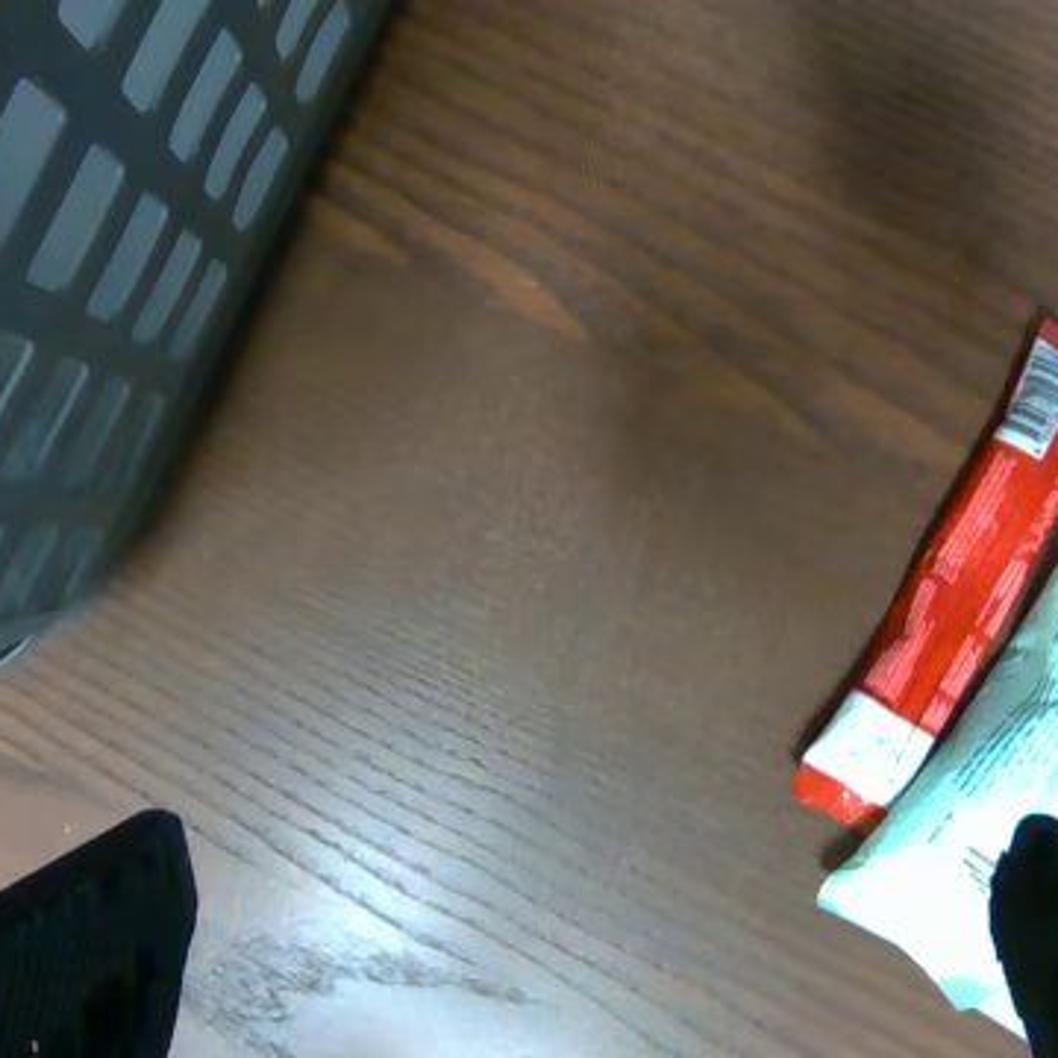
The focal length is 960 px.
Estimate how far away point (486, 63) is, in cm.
29.0
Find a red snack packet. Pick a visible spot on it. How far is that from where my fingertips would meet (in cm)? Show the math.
Where the fingertips would meet: at (576, 868), depth ~ 9.5 cm
Red snack packet: at (953, 603), depth ~ 26.8 cm
Ahead = object depth - fingertip depth = 26.8 - 9.5 = 17.3 cm
Right of the fingertips ~ 10.4 cm
Down from the fingertips ~ -1.3 cm
Distance = sqrt(ahead**2 + right**2 + down**2) = sqrt(17.3**2 + 10.4**2 + (-1.3)**2) = 20.2 cm
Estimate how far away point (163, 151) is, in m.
0.183
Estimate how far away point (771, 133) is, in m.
0.288
